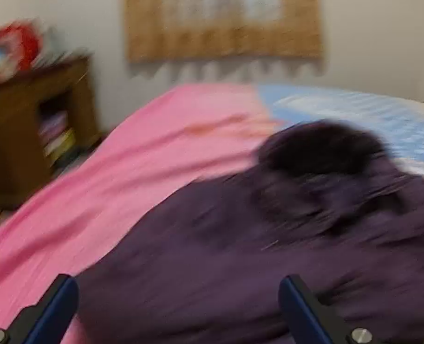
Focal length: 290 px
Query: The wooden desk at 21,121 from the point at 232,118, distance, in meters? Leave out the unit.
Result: 1.147
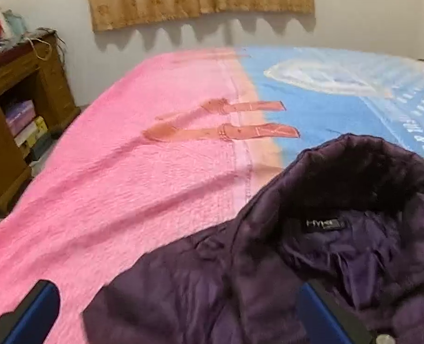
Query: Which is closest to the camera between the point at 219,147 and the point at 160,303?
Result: point at 160,303
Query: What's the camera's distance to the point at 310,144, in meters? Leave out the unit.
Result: 0.428
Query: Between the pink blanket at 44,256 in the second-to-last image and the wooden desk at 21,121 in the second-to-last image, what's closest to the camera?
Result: pink blanket
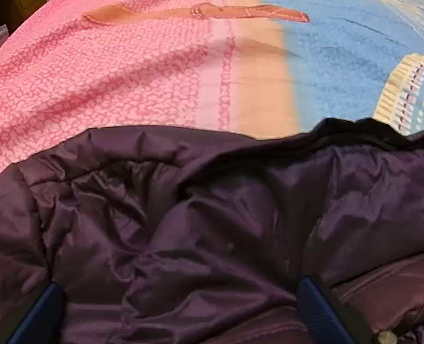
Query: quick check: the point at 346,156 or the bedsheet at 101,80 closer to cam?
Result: point at 346,156
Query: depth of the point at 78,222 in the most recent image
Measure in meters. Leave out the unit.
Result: 0.095
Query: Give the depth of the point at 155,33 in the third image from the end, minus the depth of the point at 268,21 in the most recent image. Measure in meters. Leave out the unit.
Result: 1.574
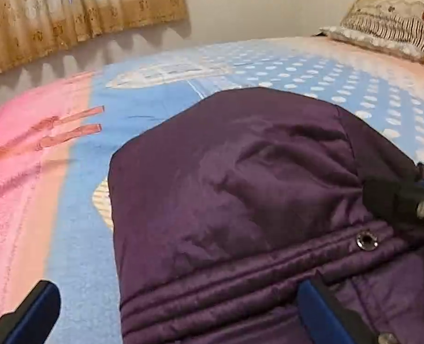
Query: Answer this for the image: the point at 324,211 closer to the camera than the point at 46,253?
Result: Yes.
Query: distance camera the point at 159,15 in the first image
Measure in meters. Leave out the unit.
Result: 1.791
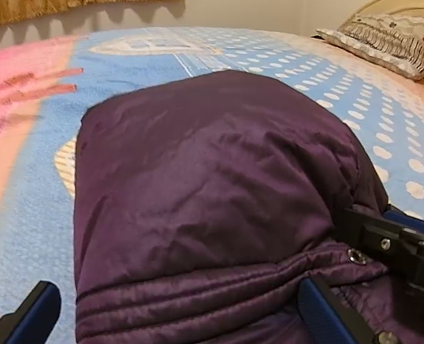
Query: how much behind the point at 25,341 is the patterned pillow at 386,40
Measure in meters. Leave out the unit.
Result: 1.003
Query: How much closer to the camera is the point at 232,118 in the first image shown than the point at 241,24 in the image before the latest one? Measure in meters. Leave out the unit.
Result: 1.148
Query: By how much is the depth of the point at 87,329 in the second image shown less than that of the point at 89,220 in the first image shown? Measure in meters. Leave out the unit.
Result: 0.170
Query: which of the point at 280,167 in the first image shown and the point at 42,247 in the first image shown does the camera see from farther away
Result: point at 280,167 in the first image shown
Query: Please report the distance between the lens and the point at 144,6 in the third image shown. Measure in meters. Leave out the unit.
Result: 0.320
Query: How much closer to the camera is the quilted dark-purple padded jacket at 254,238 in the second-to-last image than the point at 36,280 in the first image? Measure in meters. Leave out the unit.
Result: 0.100
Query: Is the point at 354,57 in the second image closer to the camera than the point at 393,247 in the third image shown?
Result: No.
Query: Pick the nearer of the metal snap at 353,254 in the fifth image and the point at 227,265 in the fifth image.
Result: point at 227,265 in the fifth image
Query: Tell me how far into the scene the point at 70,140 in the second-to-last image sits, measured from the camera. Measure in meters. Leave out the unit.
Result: 0.476
